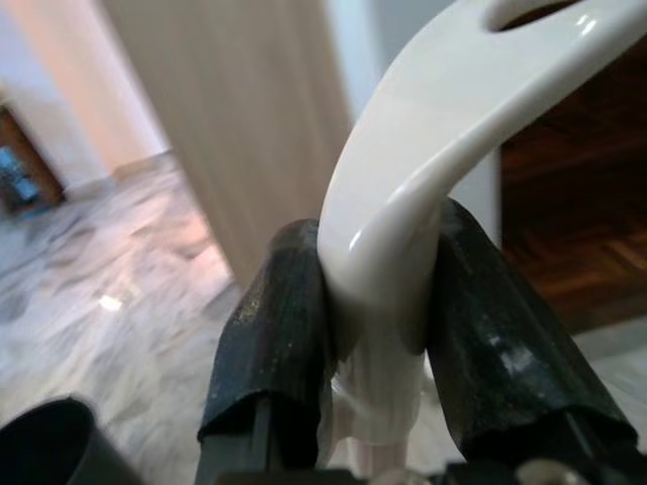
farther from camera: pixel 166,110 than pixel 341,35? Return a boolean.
True

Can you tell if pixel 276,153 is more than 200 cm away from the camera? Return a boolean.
False

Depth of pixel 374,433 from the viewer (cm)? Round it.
10 cm.

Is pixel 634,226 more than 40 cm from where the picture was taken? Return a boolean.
True

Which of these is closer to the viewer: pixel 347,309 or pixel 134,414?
Pixel 347,309.

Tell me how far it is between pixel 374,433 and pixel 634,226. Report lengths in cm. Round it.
103 cm.

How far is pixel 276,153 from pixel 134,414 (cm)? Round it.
80 cm.

